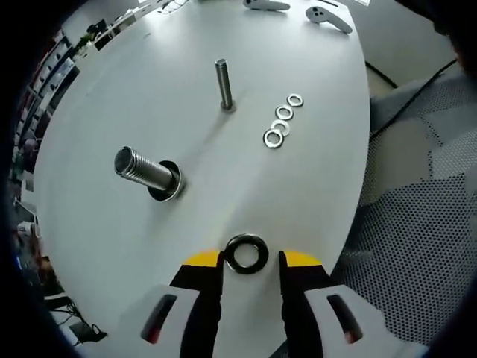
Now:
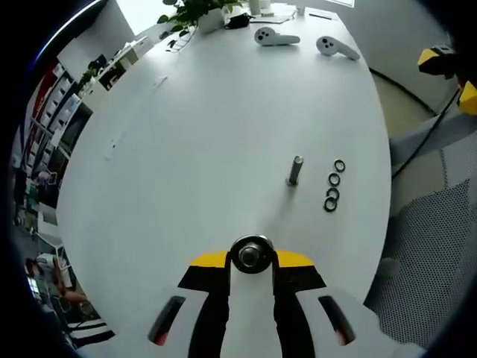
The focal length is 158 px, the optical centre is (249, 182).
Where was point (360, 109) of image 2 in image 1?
[338, 65]
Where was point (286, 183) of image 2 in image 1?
[221, 107]
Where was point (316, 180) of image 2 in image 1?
[261, 111]
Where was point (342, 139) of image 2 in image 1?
[306, 80]
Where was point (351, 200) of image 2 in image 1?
[303, 139]
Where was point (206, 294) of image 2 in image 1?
on the gripper
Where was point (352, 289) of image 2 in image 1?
hidden
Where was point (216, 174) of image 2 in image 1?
[156, 103]
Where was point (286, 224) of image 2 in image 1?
[209, 153]
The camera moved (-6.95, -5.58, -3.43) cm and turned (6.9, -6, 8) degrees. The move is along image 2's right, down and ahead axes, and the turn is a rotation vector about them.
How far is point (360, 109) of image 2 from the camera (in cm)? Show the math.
In image 1: (338, 65)
Lens distortion: too large to triangulate
Depth ~ 22.3 cm
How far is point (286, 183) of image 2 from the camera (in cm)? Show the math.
In image 1: (221, 107)
Lens distortion: too large to triangulate
Depth ~ 20.1 cm
